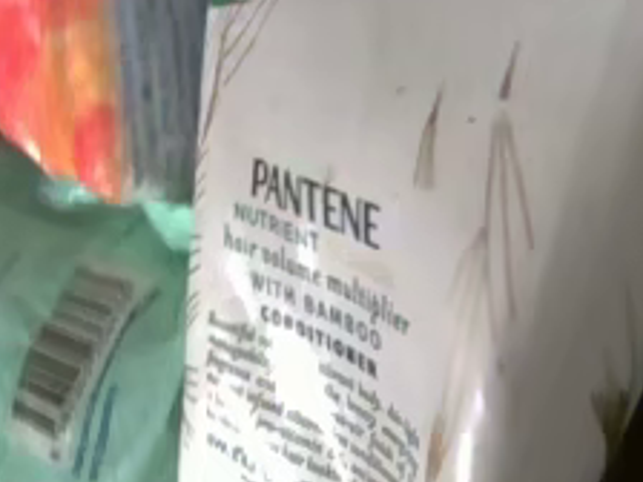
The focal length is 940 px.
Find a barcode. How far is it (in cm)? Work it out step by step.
Position in the image: (81, 325)
Opposite edges: (29, 438), (104, 274)
Size in pixels = √((104 − 29)² + (438 − 274)²) = 180 px
Physical size ≈ 2.5 cm
Distance from the camera = focal length × physical size ÷ size in pixels = 940 × 2.5 ÷ 180 = 13.1 cm
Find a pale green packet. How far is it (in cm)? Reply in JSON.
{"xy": [55, 265], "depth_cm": 13.8}
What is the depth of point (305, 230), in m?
0.091
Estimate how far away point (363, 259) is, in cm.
8.6
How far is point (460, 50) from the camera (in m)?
0.077
